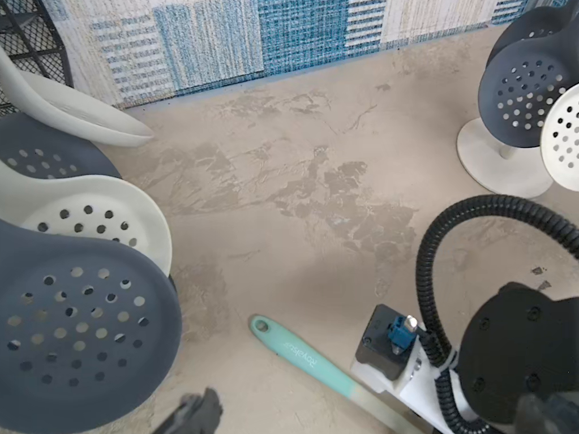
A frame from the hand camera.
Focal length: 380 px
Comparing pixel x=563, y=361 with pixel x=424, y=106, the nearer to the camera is pixel x=563, y=361.
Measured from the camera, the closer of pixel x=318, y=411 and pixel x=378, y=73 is pixel x=318, y=411.
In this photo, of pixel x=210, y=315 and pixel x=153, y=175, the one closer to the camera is pixel x=210, y=315.
